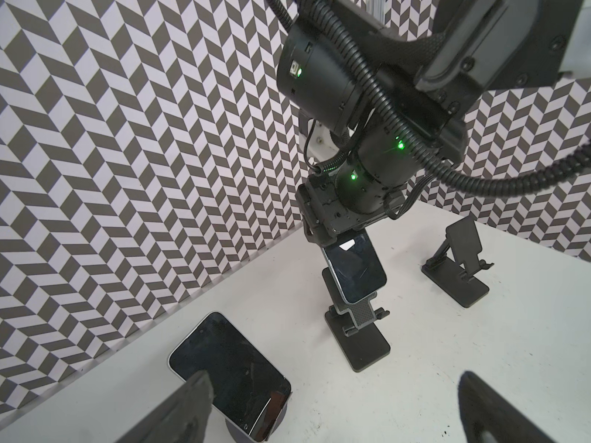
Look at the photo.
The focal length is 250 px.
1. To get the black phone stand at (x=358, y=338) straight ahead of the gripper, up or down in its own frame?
down
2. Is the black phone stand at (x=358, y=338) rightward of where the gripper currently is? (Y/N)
Y
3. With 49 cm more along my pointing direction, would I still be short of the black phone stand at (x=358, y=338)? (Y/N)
N
